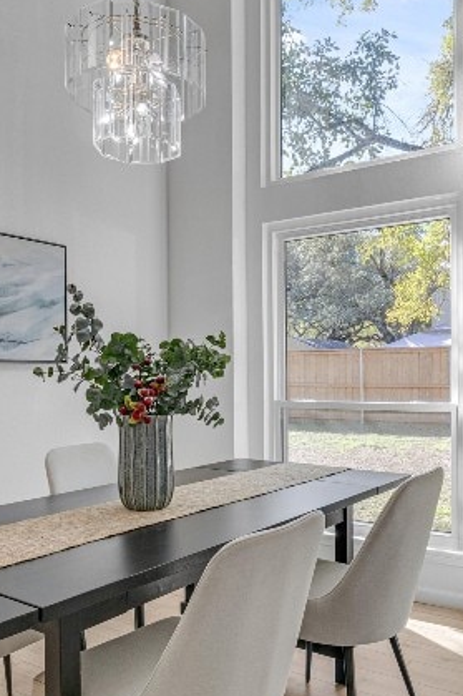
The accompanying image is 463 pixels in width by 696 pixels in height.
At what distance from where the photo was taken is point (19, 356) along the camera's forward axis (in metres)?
3.49

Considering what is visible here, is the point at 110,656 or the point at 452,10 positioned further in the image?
the point at 452,10

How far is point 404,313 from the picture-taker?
3616mm

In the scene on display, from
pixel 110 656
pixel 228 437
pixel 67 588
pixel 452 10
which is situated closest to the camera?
pixel 67 588

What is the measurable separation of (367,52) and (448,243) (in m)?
1.27

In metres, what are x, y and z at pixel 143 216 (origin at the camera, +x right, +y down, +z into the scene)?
(-0.56, -0.83, 4.34)

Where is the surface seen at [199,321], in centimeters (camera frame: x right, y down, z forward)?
(-20, -17, 432)

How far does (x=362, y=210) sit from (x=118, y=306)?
5.18ft

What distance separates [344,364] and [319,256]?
0.66 metres

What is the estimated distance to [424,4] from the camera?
143 inches

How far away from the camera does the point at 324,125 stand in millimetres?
3998

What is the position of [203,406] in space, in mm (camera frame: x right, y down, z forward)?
(-90, 194, 2203)

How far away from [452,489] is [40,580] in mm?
2524

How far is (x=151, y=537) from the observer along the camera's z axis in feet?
5.93

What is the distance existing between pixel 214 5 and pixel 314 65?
78 cm

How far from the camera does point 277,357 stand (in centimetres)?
414

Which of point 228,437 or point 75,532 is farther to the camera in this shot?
point 228,437

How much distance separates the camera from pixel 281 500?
7.42 ft

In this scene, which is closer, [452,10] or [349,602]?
[349,602]

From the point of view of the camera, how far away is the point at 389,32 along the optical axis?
3783mm

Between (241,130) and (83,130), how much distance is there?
3.19 feet

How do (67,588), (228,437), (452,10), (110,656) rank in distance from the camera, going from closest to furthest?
(67,588) < (110,656) < (452,10) < (228,437)

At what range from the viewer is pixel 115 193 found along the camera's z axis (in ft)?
13.6
